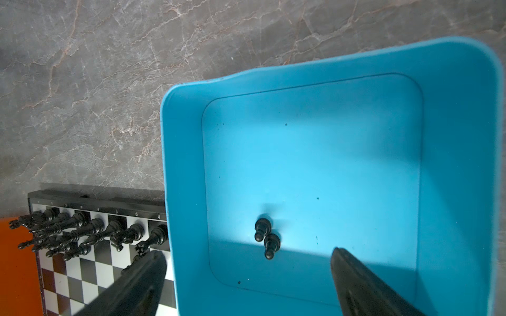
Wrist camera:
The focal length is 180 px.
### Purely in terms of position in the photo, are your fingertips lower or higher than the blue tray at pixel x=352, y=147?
Lower.

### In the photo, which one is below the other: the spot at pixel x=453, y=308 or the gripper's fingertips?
The spot at pixel x=453, y=308.

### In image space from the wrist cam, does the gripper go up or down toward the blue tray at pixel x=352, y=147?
Up.

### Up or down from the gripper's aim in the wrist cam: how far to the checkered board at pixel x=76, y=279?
Down 169 millimeters.

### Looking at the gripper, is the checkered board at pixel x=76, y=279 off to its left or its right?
Left.

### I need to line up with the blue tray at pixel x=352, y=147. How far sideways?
Right 87 millimeters.

